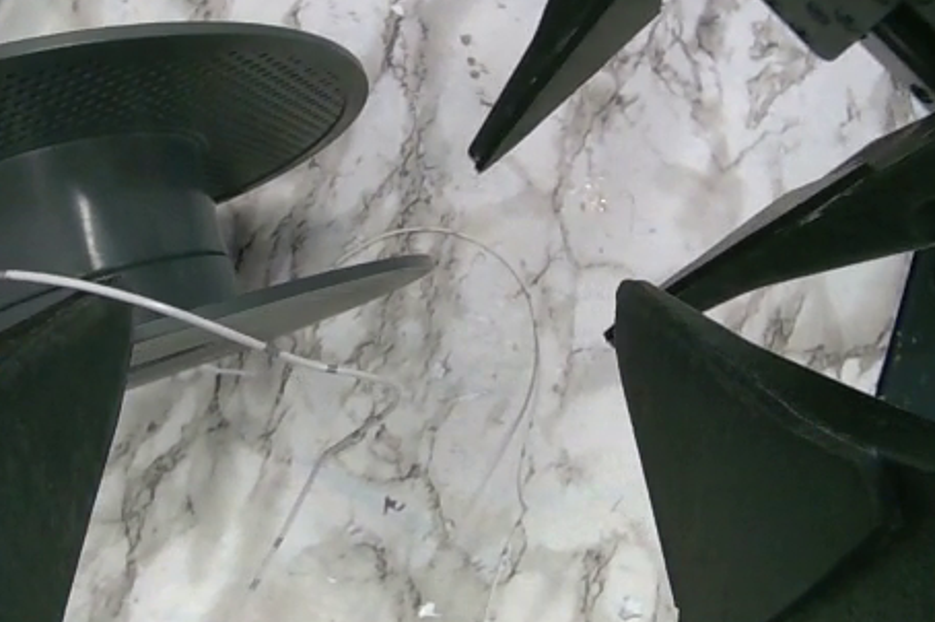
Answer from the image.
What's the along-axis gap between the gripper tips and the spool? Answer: Approx. 6.8 centimeters.
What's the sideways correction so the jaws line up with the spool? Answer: Left by 8.4 centimeters.
